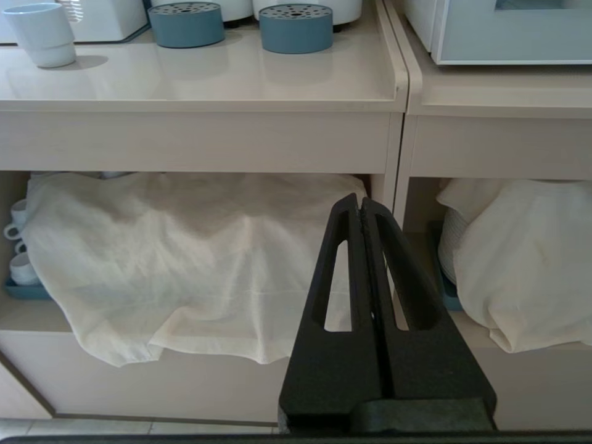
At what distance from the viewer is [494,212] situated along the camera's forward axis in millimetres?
671

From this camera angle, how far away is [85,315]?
845 millimetres

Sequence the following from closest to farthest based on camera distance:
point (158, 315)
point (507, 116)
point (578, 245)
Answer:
point (507, 116)
point (578, 245)
point (158, 315)

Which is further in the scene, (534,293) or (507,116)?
(534,293)

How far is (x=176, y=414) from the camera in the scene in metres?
1.050

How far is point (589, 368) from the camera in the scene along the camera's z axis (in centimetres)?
76.2

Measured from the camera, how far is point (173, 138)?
53.4cm

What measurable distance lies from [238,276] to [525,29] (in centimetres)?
61.1

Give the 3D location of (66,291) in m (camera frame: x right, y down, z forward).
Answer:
(-0.469, 0.143, 0.850)

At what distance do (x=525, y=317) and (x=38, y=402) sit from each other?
115.6 cm

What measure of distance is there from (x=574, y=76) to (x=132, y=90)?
586 millimetres

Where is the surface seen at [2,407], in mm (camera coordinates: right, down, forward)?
(-752, 479, 1069)

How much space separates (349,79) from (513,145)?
0.742 feet

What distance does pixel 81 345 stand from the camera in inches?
33.01

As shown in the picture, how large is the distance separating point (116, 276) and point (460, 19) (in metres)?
0.767

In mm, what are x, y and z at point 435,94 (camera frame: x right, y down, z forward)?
(172, -159, 485)

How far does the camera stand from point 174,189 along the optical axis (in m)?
0.846

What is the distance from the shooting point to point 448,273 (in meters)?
0.839

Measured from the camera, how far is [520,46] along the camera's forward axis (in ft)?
1.648

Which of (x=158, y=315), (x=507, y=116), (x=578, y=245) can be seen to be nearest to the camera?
(x=507, y=116)

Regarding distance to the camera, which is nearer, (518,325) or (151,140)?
(151,140)

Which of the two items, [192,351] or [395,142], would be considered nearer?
[395,142]

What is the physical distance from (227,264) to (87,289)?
31.3cm
